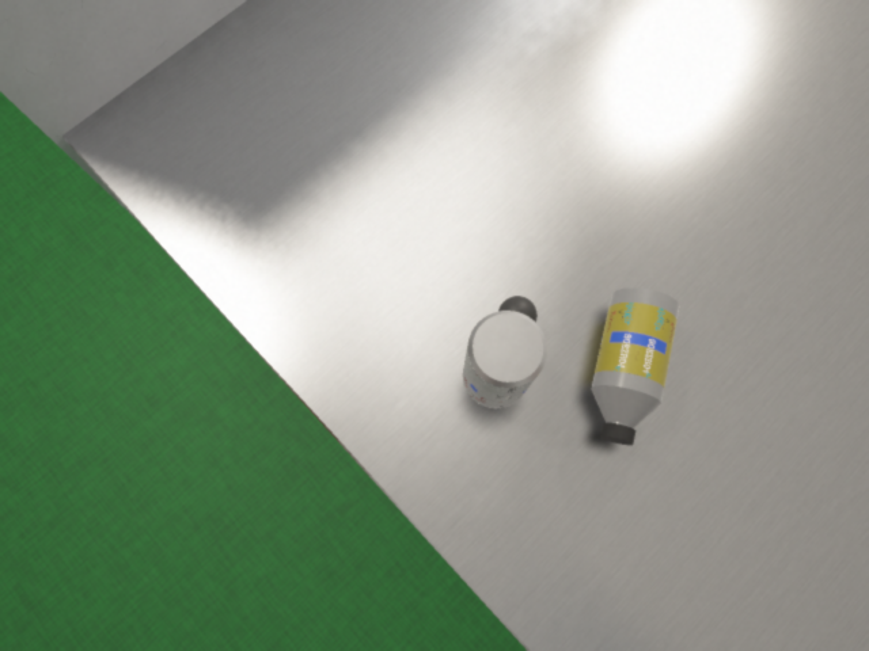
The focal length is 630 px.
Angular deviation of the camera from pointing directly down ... 16 degrees
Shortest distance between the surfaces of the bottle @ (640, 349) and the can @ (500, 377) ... 5.8 cm
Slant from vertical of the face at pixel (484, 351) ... 90 degrees
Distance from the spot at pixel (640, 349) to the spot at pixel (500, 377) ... 15.1 cm
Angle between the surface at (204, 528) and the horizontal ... 0 degrees
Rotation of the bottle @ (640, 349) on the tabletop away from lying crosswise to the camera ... 74 degrees
